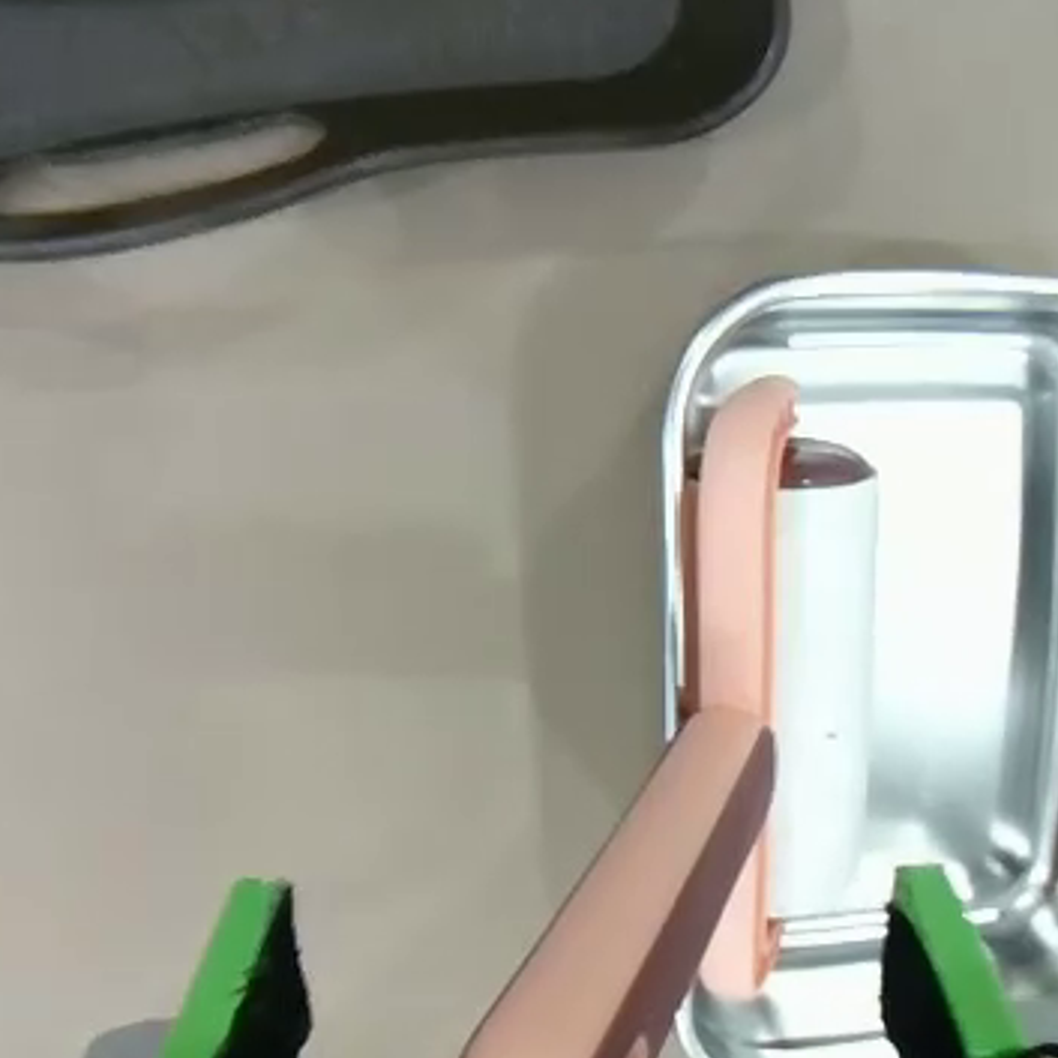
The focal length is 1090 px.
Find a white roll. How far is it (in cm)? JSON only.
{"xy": [828, 499], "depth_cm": 21.1}
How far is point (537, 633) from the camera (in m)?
0.265
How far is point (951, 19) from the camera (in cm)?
23.3
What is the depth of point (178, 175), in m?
0.231
